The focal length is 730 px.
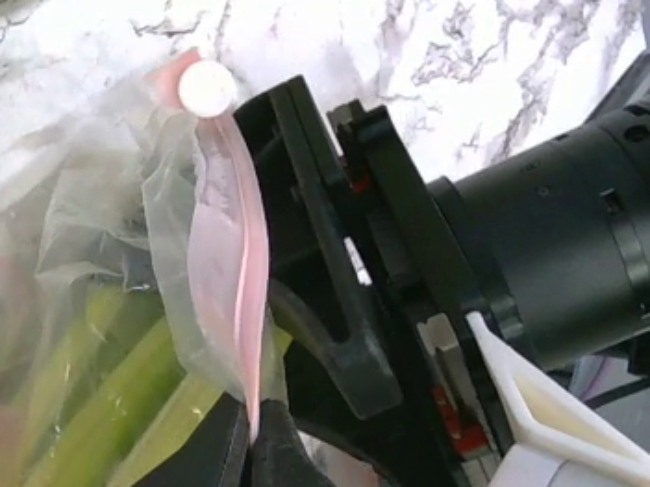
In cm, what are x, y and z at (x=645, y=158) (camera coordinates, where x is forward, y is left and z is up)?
(17.9, -7.5, 2.0)

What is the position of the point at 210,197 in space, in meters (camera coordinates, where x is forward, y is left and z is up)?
(0.147, 0.023, 0.009)

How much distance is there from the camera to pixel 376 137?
0.197m

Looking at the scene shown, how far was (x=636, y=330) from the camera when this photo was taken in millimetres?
187

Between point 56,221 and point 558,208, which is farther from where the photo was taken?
point 56,221

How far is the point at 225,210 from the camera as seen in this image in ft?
0.480

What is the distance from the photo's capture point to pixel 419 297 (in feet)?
0.560

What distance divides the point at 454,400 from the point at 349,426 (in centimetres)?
3.9

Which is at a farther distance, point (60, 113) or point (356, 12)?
point (356, 12)

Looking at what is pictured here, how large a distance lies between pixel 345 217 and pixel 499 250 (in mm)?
38

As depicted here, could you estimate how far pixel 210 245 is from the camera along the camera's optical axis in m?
0.143

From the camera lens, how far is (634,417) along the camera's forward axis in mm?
673

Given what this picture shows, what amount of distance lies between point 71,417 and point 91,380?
0.011 meters

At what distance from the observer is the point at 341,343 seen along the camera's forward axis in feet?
0.453

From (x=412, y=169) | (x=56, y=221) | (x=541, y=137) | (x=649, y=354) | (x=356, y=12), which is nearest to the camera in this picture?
(x=412, y=169)

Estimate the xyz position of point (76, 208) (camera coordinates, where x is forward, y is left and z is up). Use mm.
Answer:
(222, 77, 11)

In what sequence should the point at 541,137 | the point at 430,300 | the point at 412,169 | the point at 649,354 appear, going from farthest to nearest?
the point at 541,137 → the point at 649,354 → the point at 412,169 → the point at 430,300

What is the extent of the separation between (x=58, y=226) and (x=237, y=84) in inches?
4.05

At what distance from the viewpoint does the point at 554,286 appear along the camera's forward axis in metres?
0.176

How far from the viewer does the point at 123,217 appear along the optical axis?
0.217 meters

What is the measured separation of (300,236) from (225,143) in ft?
0.108

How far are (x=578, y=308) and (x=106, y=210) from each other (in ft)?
0.450
